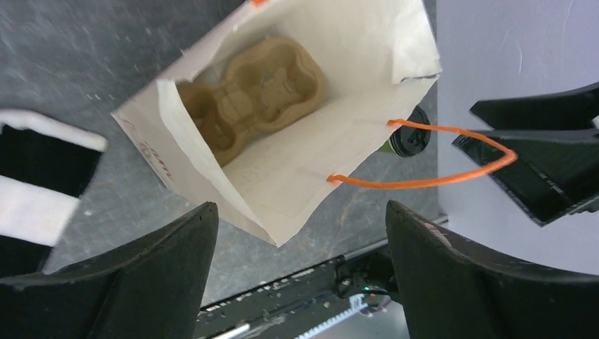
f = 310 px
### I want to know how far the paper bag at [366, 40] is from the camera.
About 296 millimeters.

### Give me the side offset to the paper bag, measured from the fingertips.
64 millimeters right.

